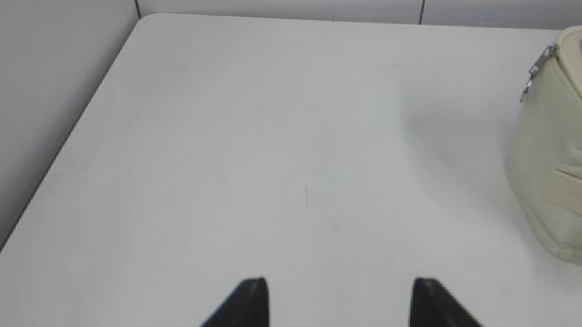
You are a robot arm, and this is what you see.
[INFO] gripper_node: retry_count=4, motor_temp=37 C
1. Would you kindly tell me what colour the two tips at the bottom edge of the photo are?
They are black.
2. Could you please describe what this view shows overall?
The view shows a mostly empty, pale flat surface seen from above. A fabric item with a zipper is partly visible at the right edge, and two dark gripper tips show at the bottom. A grey area lies beyond the surface's left and top edges.
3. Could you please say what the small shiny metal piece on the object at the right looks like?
A zipper pull.
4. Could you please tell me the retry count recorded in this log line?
The retry count is 4.
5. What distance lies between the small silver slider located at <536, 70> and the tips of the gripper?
I'd put it at 384 mm.
